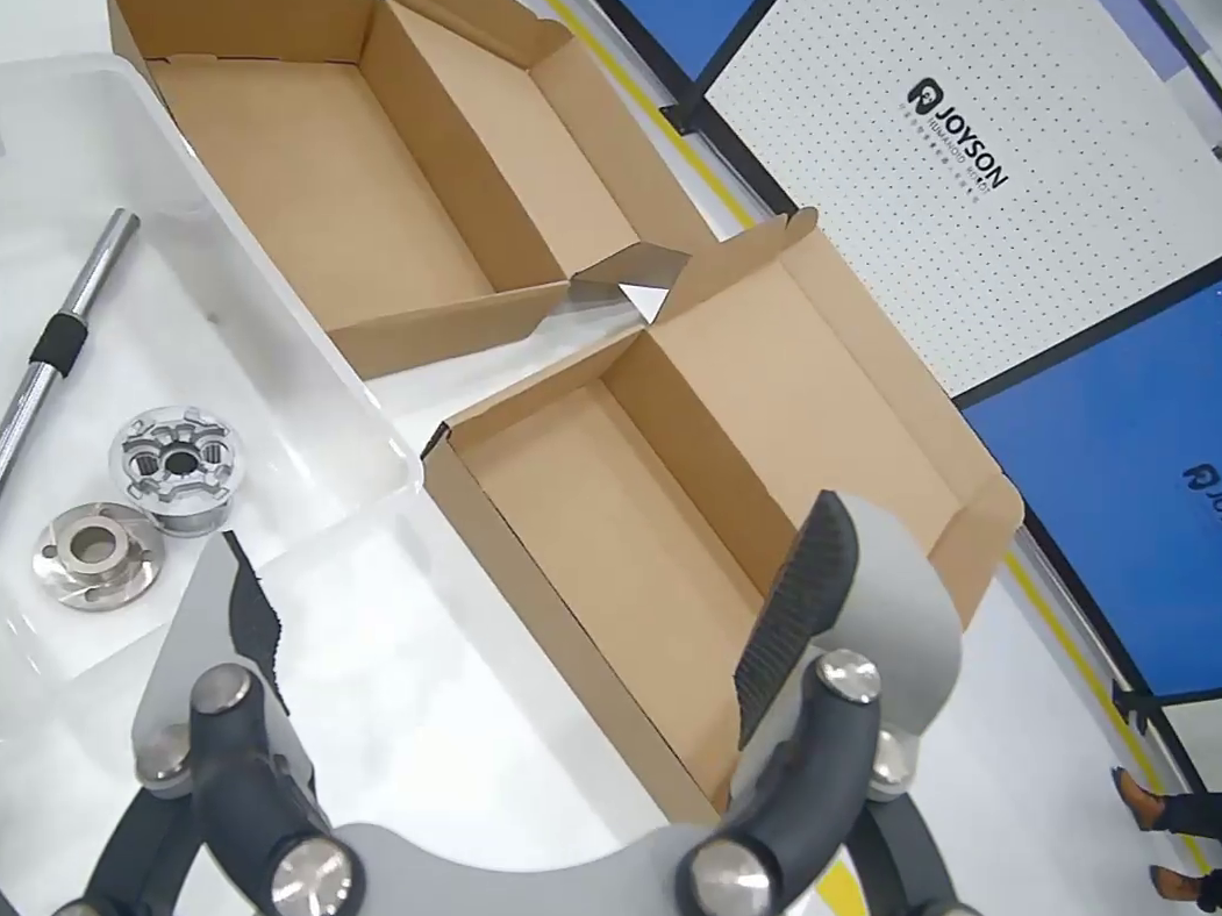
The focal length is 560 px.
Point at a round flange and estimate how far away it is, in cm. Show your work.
Pixel: (100, 553)
Opposite edges: (74, 508), (122, 605)
Span in the image = √((122 - 74)² + (605 - 508)²) = 108 px
Physical span ≈ 5.5 cm
Depth = focal length × physical span / span in the image = 560 × 5.5 / 108 = 28.5 cm
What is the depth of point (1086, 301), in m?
1.531
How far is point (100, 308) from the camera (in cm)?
32.4
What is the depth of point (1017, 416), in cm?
173.9
